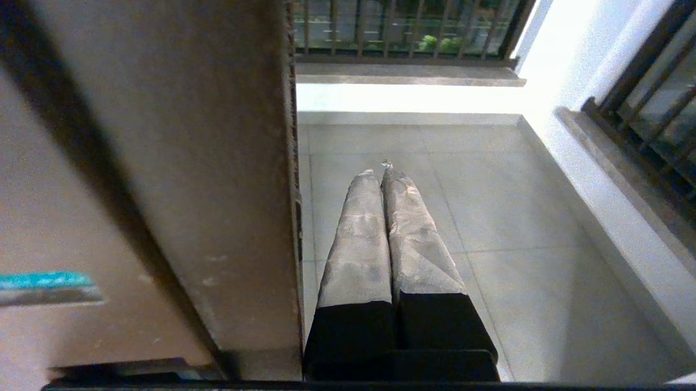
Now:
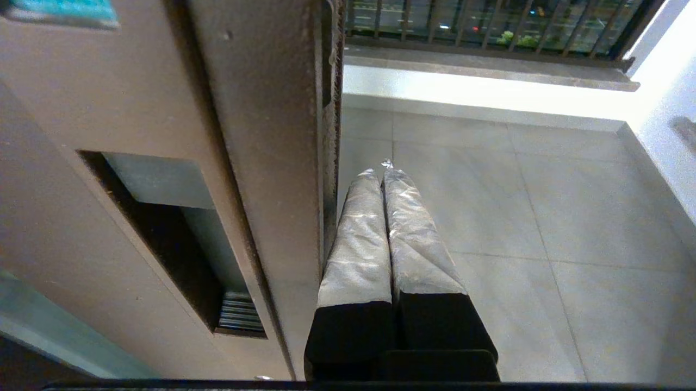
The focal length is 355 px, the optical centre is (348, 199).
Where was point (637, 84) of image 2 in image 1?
[524, 81]
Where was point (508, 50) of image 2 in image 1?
[408, 57]
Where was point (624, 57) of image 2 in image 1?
[511, 56]
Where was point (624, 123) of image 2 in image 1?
[520, 115]
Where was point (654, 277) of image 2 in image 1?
[557, 253]
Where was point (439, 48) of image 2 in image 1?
[345, 59]
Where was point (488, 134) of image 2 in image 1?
[402, 137]
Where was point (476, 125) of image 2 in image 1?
[389, 130]
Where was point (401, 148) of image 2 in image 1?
[317, 160]
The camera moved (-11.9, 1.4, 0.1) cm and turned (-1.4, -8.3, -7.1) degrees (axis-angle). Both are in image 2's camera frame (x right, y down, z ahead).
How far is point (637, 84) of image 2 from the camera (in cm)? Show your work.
Match in image 1: (524, 81)
Lens distortion: small
Corrected for the turn = (524, 81) rotated by (1.4, 8.3, 7.1) degrees = (611, 88)
Parallax in x = 611 - 637 = -26 px
Pixels from centre = 611 - 348 = 263 px
Depth = (focal length * move right - pixels from centre * move ahead) / parallax = (355 * (-11.9) - 263 * 0.1) / (-26) = (-4224.5 - 26.3) / (-26) = -4250.8 / (-26) = 163.5 cm
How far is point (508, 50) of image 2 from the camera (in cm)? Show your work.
Match in image 1: (408, 57)
Lens distortion: small
Corrected for the turn = (408, 57) rotated by (1.4, 8.3, 7.1) degrees = (482, 53)
Parallax in x = 482 - 508 = -26 px
Pixels from centre = 482 - 348 = 134 px
Depth = (focal length * move right - pixels from centre * move ahead) / parallax = (355 * (-11.9) - 134 * 0.1) / (-26) = (-4224.5 - 13.4) / (-26) = -4237.9 / (-26) = 163.0 cm
